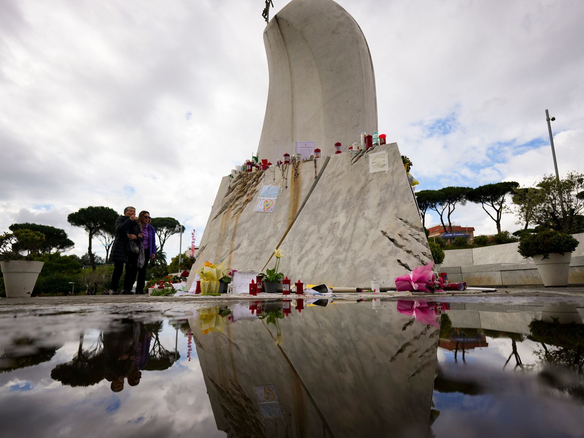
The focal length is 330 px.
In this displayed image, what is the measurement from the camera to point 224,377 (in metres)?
0.76

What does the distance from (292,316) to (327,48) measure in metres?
10.1

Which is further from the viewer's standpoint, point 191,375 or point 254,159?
point 254,159

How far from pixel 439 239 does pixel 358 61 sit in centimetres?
2196

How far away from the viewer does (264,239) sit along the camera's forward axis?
7.89 metres

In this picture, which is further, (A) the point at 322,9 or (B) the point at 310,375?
(A) the point at 322,9

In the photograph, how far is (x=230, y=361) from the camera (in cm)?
91

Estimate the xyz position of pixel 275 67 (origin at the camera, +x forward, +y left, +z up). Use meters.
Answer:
(11.15, 0.53, 4.94)

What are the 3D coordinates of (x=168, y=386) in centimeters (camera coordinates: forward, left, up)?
(67, 25, -35)

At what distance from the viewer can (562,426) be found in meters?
0.42

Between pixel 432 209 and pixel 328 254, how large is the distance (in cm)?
2904

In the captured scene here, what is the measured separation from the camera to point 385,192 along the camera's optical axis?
7.29m

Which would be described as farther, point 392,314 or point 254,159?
point 254,159

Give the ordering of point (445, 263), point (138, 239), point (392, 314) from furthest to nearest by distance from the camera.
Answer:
1. point (445, 263)
2. point (138, 239)
3. point (392, 314)

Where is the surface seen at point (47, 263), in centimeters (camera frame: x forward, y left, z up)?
(2811, 2060, -383)

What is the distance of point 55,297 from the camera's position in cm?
602

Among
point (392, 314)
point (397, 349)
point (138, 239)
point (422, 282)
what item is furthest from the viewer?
point (138, 239)

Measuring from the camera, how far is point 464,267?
12468 mm

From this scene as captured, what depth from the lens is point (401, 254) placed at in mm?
6423

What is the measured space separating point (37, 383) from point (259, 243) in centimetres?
721

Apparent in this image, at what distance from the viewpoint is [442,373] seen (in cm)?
72

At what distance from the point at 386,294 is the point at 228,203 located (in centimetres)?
562

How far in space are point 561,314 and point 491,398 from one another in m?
1.50
